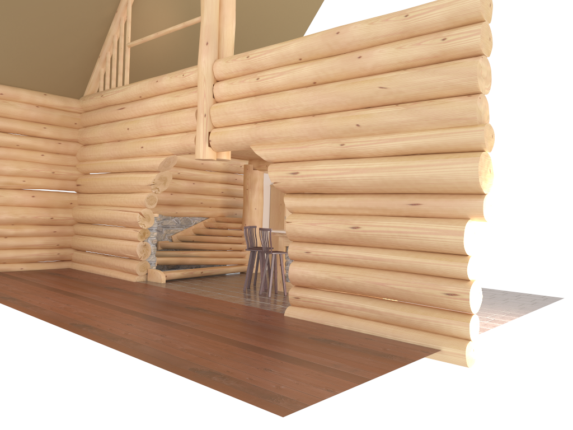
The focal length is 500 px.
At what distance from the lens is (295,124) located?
26.0 feet

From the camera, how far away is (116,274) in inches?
449

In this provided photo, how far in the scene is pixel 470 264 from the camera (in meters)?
6.12

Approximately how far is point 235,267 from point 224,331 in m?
6.07

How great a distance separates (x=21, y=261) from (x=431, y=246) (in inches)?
398

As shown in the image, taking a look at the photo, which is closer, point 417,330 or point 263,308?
point 417,330

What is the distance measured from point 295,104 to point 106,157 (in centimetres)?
603

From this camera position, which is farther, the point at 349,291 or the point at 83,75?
the point at 83,75

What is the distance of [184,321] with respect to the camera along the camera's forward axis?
23.7 ft

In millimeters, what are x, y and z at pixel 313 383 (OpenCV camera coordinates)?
(255, 1614, 4763)

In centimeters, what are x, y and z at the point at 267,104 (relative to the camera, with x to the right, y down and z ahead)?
(-32, -185, 835)

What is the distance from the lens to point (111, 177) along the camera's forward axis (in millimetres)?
11833

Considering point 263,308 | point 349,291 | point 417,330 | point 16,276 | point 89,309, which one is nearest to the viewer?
point 417,330

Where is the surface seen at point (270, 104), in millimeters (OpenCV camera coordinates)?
(-267, -1847, 8293)

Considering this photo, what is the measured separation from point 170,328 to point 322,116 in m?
3.84

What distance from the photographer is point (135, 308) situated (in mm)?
8034

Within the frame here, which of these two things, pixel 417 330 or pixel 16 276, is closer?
pixel 417 330

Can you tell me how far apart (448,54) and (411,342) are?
3.75 meters

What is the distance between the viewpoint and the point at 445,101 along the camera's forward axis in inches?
249

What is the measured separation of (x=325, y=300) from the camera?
293 inches

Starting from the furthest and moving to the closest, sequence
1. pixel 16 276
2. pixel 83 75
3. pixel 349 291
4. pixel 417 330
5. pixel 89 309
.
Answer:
pixel 83 75, pixel 16 276, pixel 89 309, pixel 349 291, pixel 417 330

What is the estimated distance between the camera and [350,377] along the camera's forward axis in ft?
16.4

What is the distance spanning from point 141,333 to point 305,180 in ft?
10.7
